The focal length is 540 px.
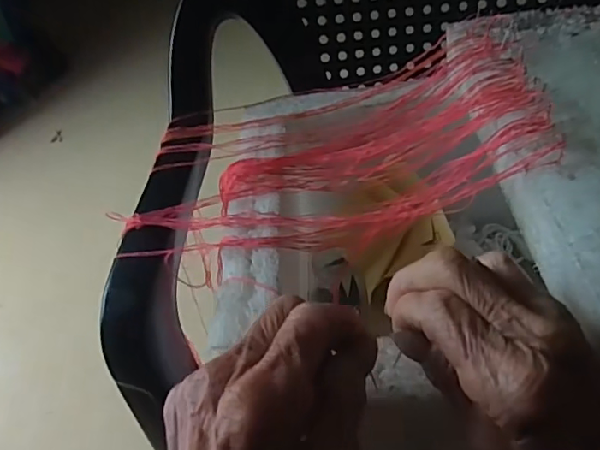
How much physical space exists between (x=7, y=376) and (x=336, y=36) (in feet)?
2.674

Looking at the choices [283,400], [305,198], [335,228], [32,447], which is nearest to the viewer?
[283,400]

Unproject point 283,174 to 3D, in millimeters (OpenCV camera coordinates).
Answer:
(-11, -35, 371)

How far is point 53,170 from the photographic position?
4.797ft

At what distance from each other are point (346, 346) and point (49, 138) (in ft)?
4.897

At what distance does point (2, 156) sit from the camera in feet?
4.770

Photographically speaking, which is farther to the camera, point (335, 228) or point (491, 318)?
point (335, 228)

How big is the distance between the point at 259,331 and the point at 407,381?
0.082m

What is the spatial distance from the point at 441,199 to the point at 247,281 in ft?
0.390

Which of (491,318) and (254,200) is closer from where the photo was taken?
(491,318)

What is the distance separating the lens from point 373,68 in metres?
0.509

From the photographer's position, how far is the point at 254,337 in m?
0.199

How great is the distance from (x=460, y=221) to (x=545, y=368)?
0.324 m

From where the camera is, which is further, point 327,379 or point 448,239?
point 448,239

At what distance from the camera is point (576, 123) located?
293mm

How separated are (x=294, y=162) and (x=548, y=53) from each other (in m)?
0.185

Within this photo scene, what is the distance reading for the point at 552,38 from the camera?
37.6 centimetres

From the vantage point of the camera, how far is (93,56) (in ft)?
6.391

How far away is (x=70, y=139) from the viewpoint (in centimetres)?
149.9

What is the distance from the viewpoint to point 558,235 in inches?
9.30

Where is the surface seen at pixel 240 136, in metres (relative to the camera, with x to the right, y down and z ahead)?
(-0.046, -0.069, 0.422)

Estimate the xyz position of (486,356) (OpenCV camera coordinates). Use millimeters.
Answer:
(64, 45, 183)

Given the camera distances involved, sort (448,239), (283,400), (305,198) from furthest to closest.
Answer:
(305,198), (448,239), (283,400)
